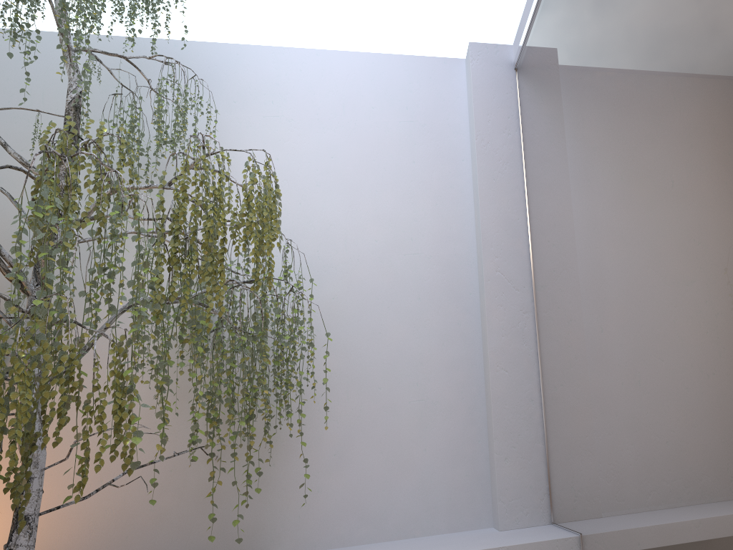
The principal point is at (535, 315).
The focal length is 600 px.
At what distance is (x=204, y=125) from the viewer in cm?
349

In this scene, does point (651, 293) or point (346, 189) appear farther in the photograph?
point (346, 189)

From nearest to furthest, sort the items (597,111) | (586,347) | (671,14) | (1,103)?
(671,14)
(597,111)
(586,347)
(1,103)

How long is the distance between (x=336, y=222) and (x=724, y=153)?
2593 mm

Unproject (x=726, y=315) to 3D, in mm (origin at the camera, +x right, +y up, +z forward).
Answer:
(502, 1, 1582)

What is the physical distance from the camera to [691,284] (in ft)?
5.77

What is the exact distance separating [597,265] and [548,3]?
5.05ft

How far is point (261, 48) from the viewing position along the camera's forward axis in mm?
3674

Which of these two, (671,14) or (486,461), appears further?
(486,461)

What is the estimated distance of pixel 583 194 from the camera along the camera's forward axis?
2.65m

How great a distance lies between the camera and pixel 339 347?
11.1 feet

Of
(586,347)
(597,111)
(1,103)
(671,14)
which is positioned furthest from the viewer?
(1,103)

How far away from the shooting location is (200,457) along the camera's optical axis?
3.11 metres

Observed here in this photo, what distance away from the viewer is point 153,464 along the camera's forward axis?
10.0ft

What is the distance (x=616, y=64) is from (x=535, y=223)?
1308 millimetres

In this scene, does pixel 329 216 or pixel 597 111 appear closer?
pixel 597 111

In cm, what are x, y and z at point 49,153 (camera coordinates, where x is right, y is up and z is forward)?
(-166, 55, 205)

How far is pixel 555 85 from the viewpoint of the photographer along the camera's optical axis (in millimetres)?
3028

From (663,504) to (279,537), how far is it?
215 cm

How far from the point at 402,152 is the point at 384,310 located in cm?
102

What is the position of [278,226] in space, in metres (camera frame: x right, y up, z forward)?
(-1.02, 0.35, 2.37)

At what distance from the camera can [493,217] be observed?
359cm

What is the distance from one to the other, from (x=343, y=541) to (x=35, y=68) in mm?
3142
